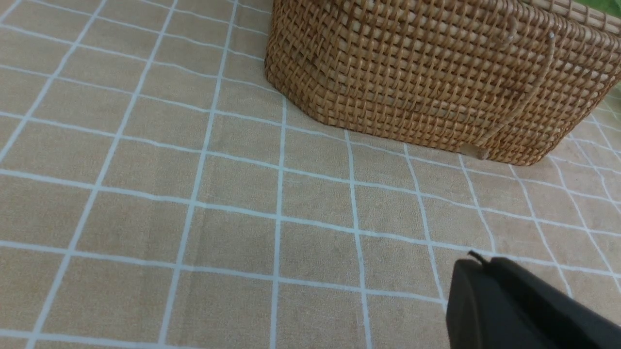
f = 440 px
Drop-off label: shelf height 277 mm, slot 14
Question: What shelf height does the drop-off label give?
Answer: The label gives a shelf height of 277 mm.

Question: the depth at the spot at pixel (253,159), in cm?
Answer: 26.7 centimeters

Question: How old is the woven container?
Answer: The photo can't show its age.

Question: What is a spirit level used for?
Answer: Checking whether a surface is level or upright.

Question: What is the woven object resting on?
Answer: It is resting on a surface with a grid of pale lines.

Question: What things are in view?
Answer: There is a brown woven basket, a surface with a grid of pale lines, a dark object at the bottom right corner, and a bit of green at the top right.

